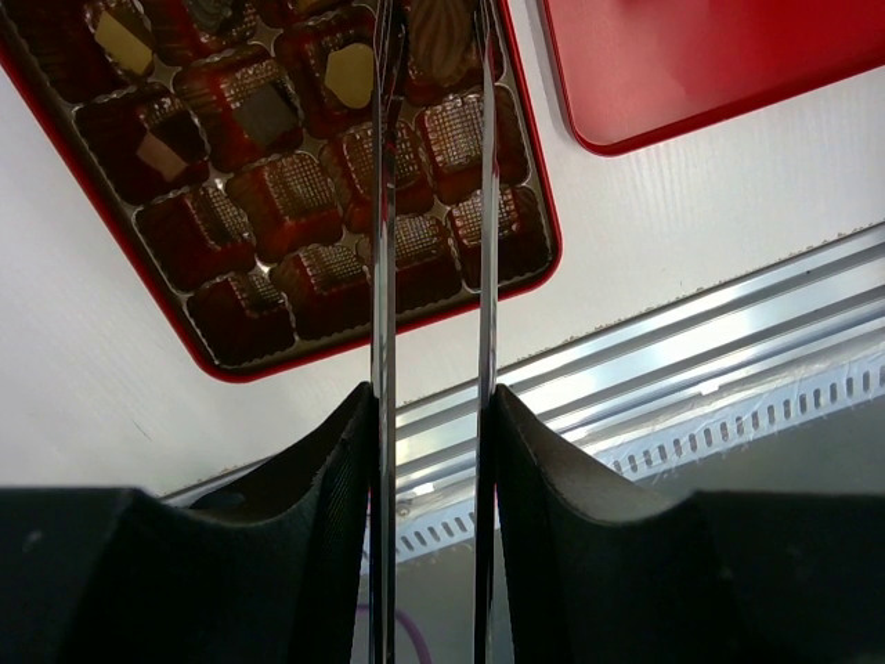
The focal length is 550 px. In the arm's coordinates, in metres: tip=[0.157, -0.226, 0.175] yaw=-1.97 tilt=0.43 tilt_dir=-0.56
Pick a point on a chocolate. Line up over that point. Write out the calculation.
Chocolate: at (440, 24)
Spot straight below the gripper: (415, 260)
Offset right in the picture ≈ 0.010 m
Offset up in the picture ≈ 0.099 m
Picture right, in the arm's axes = (cos(yaw), sin(yaw)) = (cos(-1.97), sin(-1.97)) = (-0.389, -0.921)
Picture up, in the arm's axes = (-sin(yaw), cos(yaw)) = (0.921, -0.389)
Move = offset right × picture right + offset up × picture up = 0.010 × (-0.389, -0.921) + 0.099 × (0.921, -0.389) = (0.087, -0.048) m
Target = tip + move = (0.157, -0.226) + (0.087, -0.048) = (0.244, -0.274) m
Distance to move = √(0.087² + (-0.048)²) = 0.099 m
Lined up before moving (within 0.02 m)? 0.099 ≥ 0.02, so no
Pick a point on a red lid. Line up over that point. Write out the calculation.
Red lid: at (653, 69)
Spot straight below the gripper: (415, 260)
Offset right in the picture ≈ 0.118 m
Offset up in the picture ≈ 0.085 m
Picture right, in the arm's axes = (cos(yaw), sin(yaw)) = (cos(-1.97), sin(-1.97)) = (-0.389, -0.921)
Picture up, in the arm's axes = (-sin(yaw), cos(yaw)) = (0.921, -0.389)
Move = offset right × picture right + offset up × picture up = 0.118 × (-0.389, -0.921) + 0.085 × (0.921, -0.389) = (0.032, -0.142) m
Target = tip + move = (0.157, -0.226) + (0.032, -0.142) = (0.189, -0.368) m
Distance to move = √(0.032² + (-0.142)²) = 0.146 m
Lined up before moving (within 0.02 m)? 0.146 ≥ 0.02, so no
